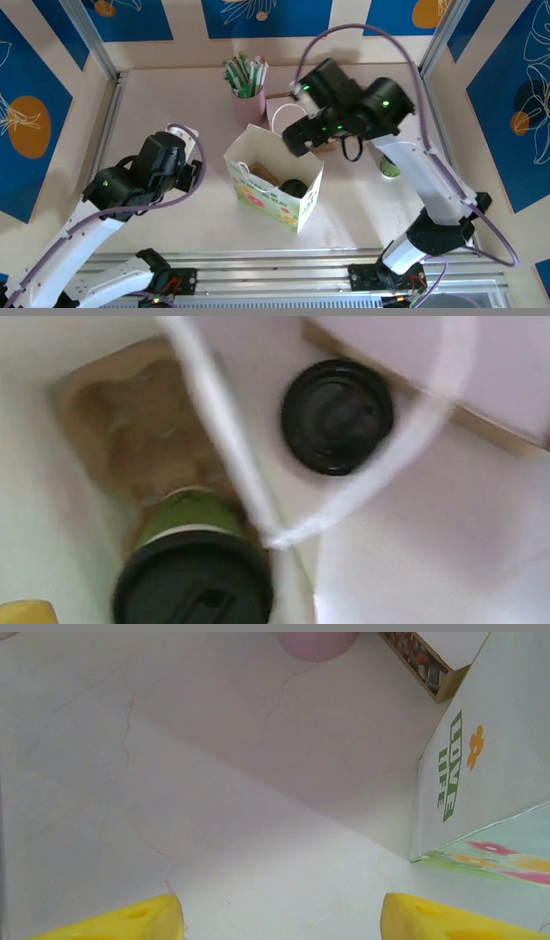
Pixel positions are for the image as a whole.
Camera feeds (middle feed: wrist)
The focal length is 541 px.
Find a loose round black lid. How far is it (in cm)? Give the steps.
Location: (337, 415)
Edge pixels: (297, 458), (372, 371)
Span in the image = √((372 − 297)² + (458 − 371)²) = 115 px
True span ≈ 8.9 cm
Distance from the camera = focal length × true span ÷ span in the image = 541 × 8.9 ÷ 115 = 41.9 cm
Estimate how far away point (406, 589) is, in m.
0.428
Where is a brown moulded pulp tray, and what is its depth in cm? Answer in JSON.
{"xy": [132, 418], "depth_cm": 41.2}
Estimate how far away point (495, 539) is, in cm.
43.7
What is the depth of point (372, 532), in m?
0.431
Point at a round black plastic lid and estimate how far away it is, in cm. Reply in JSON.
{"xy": [192, 602], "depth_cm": 27.8}
